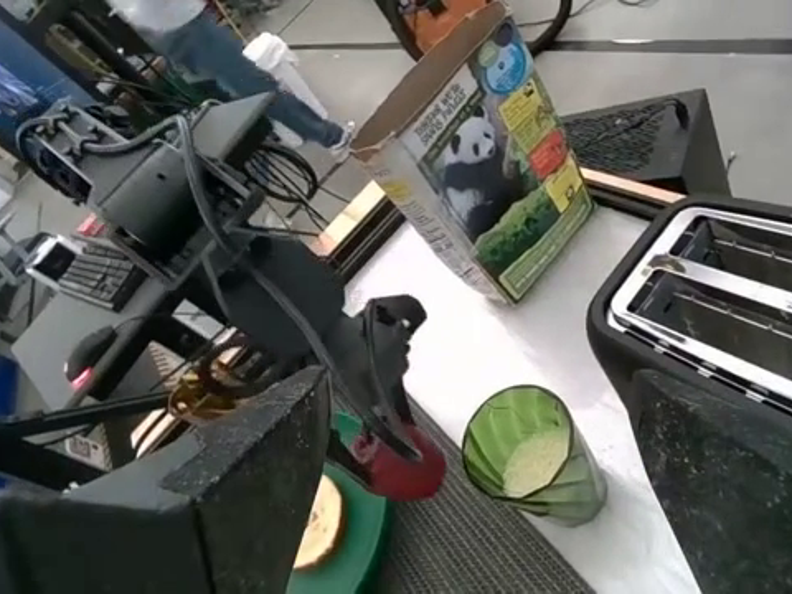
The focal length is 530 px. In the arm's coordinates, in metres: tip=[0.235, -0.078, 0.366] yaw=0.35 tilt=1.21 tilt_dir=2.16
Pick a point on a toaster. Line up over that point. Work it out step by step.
Toaster: at (791, 314)
Going straight down, the gripper lands: below the image
Error right in the image ≈ 0.089 m
Error up in the image ≈ 0.123 m
Image right, in the arm's axes = (cos(yaw), sin(yaw)) = (cos(0.35), sin(0.35)) = (0.939, 0.343)
Image up, in the arm's axes = (-sin(yaw), cos(yaw)) = (-0.343, 0.939)
Move = error right × image right + error up × image up = 0.089 × (0.939, 0.343) + 0.123 × (-0.343, 0.939) = (0.041, 0.146) m
New position = tip + move = (0.235, -0.078) + (0.041, 0.146) = (0.276, 0.068) m
Distance to move = √(0.041² + 0.146²) = 0.152 m
Lined up before moving (within 0.02 m)? 0.152 ≥ 0.02, so no
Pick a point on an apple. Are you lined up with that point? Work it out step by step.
Apple: at (403, 467)
Going straight down, the gripper lands: below the image
Error right in the image ≈ -0.193 m
Error up in the image ≈ 0.140 m
Image right, in the arm's axes = (cos(yaw), sin(yaw)) = (cos(0.35), sin(0.35)) = (0.939, 0.343)
Image up, in the arm's axes = (-sin(yaw), cos(yaw)) = (-0.343, 0.939)
Move = error right × image right + error up × image up = -0.193 × (0.939, 0.343) + 0.140 × (-0.343, 0.939) = (-0.229, 0.065) m
New position = tip + move = (0.235, -0.078) + (-0.229, 0.065) = (0.006, -0.013) m
Distance to move = √((-0.229)² + 0.065²) = 0.238 m
Lined up (within 0.02 m)? 0.238 ≥ 0.02, so no
